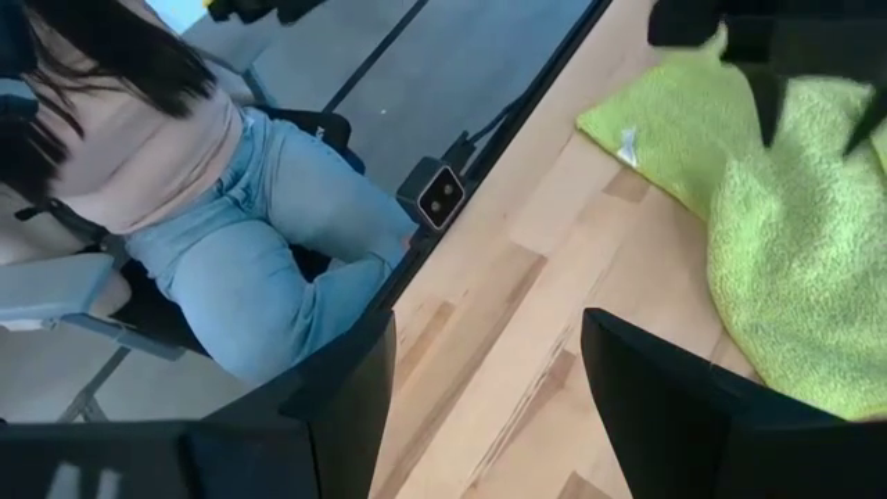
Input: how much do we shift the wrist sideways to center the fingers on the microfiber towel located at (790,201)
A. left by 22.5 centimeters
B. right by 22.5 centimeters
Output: B.
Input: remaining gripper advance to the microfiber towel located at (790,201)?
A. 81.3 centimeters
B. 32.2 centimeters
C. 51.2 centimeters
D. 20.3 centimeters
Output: D.
